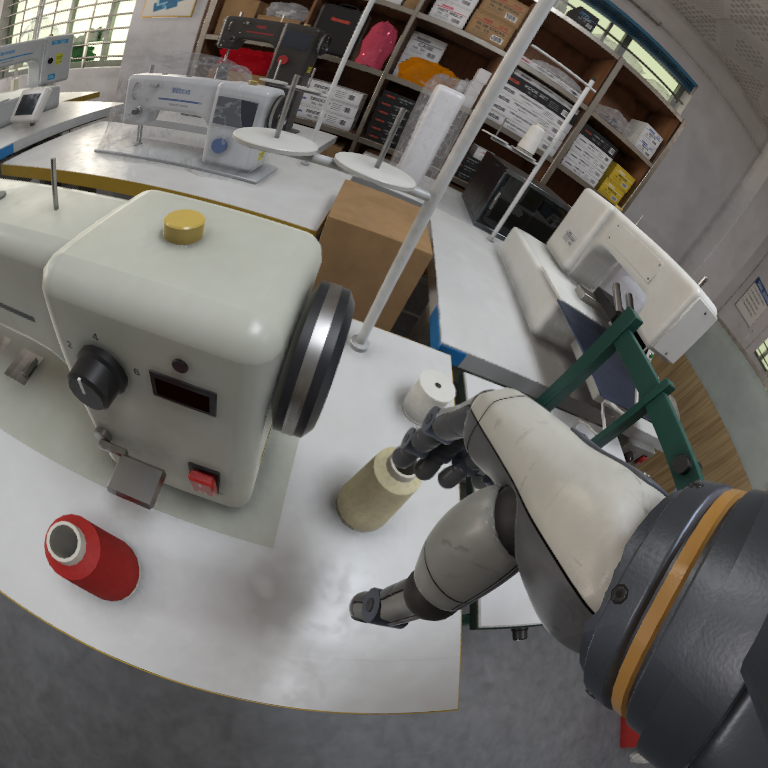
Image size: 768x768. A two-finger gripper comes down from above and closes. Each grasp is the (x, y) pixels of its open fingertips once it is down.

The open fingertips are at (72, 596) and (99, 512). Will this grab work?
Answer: Yes

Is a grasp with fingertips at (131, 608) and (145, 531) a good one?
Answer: No

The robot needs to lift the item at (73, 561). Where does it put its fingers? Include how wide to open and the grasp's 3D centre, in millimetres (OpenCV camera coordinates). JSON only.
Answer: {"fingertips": [[68, 594], [99, 513]], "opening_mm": 70, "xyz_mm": [-219, 123, 167]}

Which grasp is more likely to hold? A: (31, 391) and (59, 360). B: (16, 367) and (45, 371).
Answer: B

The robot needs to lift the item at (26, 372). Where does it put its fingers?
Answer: [[19, 385], [44, 354]]

